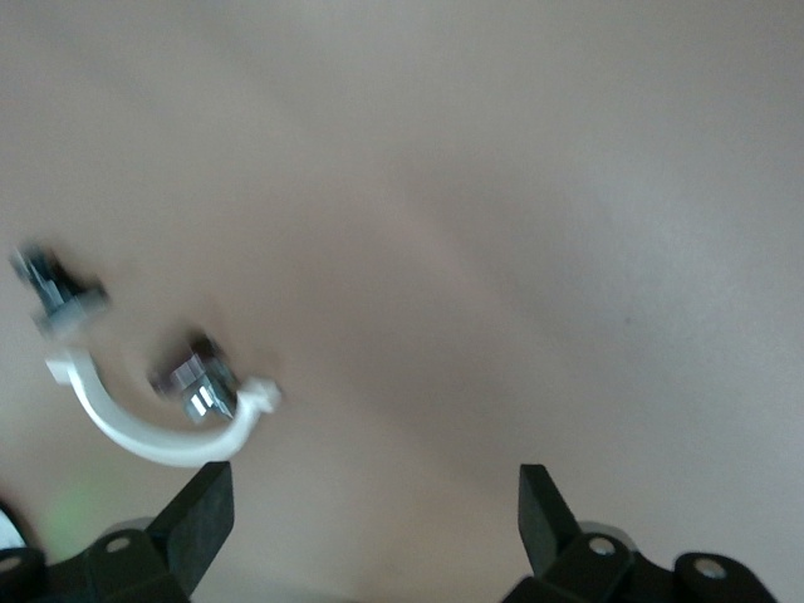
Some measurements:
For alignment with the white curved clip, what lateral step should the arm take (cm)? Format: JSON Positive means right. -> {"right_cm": -22.2}
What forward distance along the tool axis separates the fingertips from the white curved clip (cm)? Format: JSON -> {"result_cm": 29.7}
